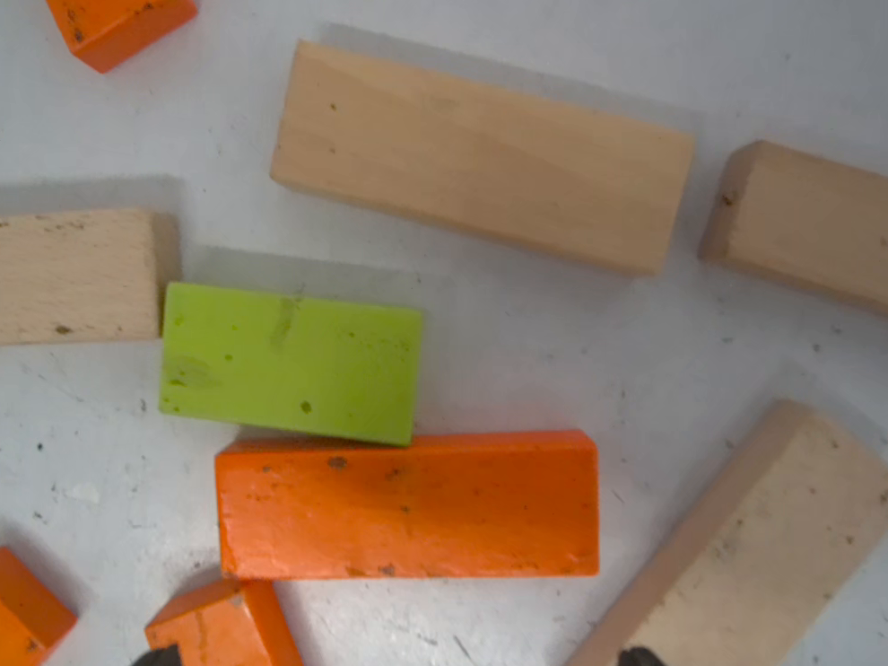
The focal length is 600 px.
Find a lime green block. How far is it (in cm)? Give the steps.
Location: (268, 362)
Endpoints: (164, 349), (417, 378)
Size in pixels = √((417 - 164)² + (378 - 349)²) = 255 px
Actual size ≈ 6.0 cm
Distance from the camera = focal length × actual size / size in pixels = 600 × 6.0 / 255 = 14.1 cm
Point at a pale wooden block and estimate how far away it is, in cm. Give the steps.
Location: (561, 178)
Endpoints: (284, 109), (678, 208)
Size in pixels = √((678 - 284)² + (208 - 109)²) = 406 px
Actual size ≈ 9.0 cm
Distance from the camera = focal length × actual size / size in pixels = 600 × 9.0 / 406 = 13.3 cm
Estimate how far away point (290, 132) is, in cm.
13.7
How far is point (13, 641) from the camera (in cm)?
14.9
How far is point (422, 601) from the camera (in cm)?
15.5
